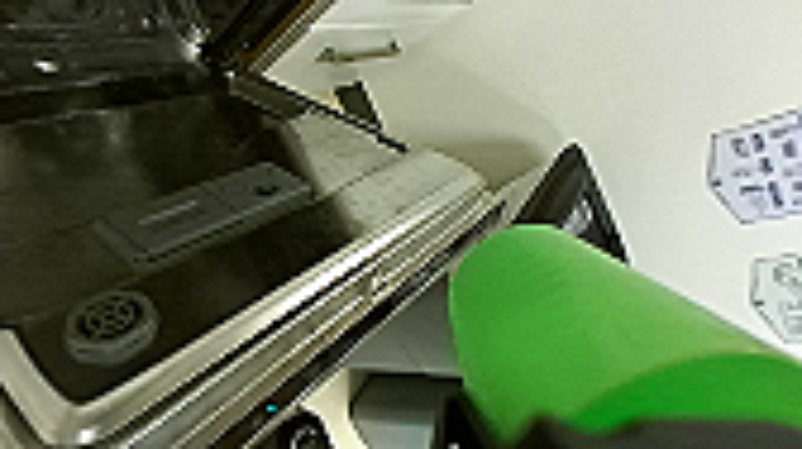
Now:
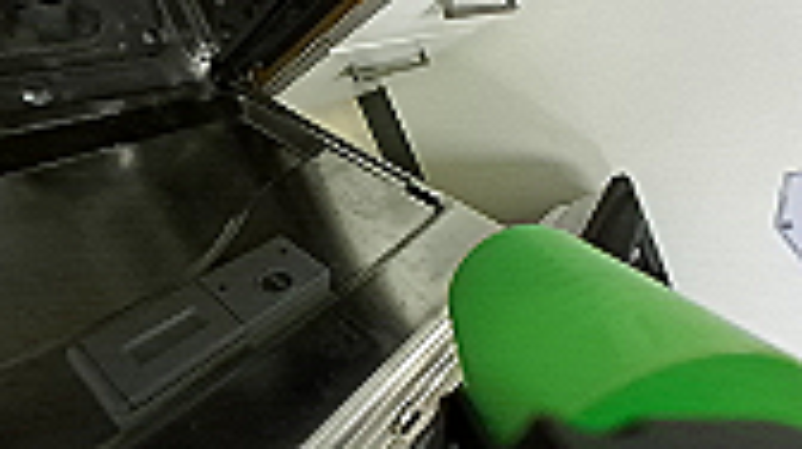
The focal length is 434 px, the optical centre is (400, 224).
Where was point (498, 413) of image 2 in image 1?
on the gripper
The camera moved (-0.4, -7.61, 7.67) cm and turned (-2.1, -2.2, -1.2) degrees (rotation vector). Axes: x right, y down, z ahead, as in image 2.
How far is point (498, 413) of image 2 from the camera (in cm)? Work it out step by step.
Same point in image 1: it moves with the camera, so can't triangulate
Depth ~ 15.3 cm
